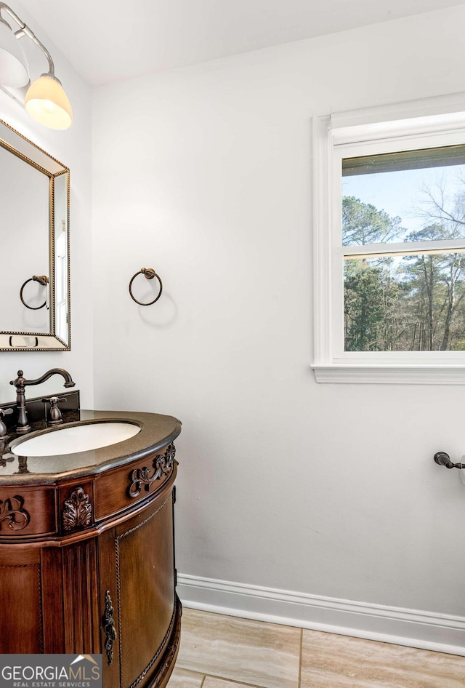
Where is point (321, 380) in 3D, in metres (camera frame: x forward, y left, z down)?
(1.45, -0.38, 0.15)

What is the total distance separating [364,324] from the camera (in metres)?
1.51

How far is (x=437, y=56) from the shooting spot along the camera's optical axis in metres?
1.33

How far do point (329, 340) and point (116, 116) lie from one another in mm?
1486

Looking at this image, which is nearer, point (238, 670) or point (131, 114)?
point (238, 670)

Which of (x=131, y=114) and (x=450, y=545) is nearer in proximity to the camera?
(x=450, y=545)

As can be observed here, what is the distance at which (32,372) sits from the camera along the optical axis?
1.36 meters

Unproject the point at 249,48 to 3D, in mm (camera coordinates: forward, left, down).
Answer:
(1488, -74, -1287)

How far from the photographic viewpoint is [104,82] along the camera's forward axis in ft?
5.49

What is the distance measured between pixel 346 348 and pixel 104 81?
68.2 inches

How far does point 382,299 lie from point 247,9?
126 cm

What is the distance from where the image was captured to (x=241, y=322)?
5.02 ft

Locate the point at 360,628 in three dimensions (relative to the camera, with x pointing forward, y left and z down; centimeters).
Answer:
(143, -53, 119)

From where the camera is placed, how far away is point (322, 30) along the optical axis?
1409mm

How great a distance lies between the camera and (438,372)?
134 centimetres

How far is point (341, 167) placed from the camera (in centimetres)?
151

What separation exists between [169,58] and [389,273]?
4.52 ft

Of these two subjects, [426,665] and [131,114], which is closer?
[426,665]

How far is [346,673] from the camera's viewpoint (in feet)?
4.12

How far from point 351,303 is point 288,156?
691 mm

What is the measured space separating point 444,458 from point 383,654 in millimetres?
801
